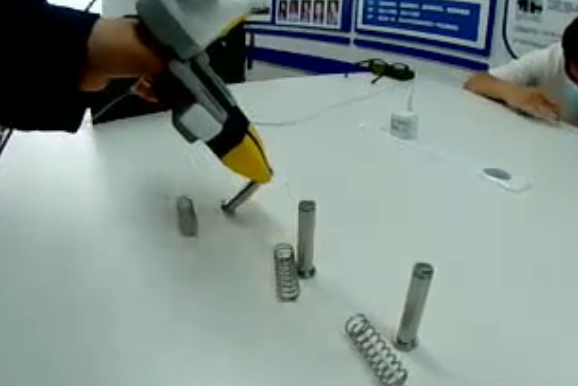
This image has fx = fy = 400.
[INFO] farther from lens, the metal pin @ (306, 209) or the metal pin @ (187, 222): metal pin @ (187, 222)
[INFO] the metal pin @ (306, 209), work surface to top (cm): 5.6
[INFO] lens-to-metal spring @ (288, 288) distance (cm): 26.8
